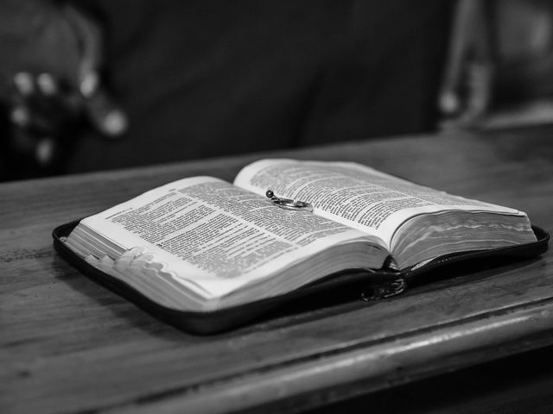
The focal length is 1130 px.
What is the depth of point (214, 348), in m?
0.535
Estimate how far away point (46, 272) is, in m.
0.625
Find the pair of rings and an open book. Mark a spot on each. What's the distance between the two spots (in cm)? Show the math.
Pair of rings: at (289, 203), depth ≈ 63.9 cm
Open book: at (276, 239), depth ≈ 58.1 cm
Offset in the image plane ≈ 2.0 cm
Depth offset = 63.9 − 58.1 = 5.8 cm
Total distance = √(offset in the image plane² + depth offset²) = √(2.0² + 5.8²) = 6.1 cm
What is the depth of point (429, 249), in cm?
60.1
